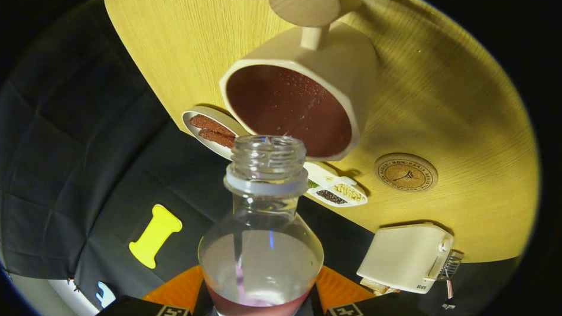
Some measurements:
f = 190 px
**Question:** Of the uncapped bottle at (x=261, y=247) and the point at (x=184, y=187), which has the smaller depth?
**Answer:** uncapped bottle at (x=261, y=247)

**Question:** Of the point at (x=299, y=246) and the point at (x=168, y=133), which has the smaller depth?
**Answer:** point at (x=299, y=246)

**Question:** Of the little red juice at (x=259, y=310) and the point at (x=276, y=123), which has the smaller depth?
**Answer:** little red juice at (x=259, y=310)

